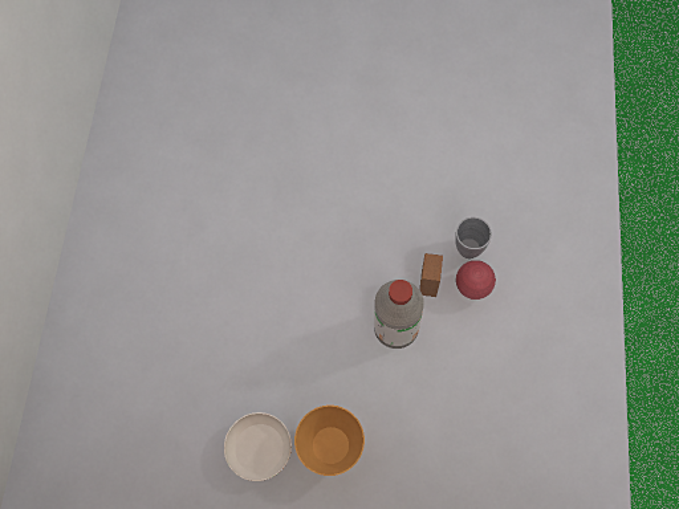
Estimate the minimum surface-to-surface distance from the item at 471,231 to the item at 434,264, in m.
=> 0.034 m.
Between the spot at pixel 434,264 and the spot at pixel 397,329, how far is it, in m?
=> 0.118 m.
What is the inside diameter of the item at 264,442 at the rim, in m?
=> 0.088 m.
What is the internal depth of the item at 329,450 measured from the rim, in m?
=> 0.044 m.
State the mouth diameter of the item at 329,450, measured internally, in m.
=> 0.088 m.
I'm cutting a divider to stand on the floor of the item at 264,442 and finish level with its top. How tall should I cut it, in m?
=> 0.019 m.
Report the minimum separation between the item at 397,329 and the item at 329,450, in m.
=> 0.115 m.
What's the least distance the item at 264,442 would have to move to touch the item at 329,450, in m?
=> 0.015 m.
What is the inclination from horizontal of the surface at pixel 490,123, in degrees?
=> 0 degrees.
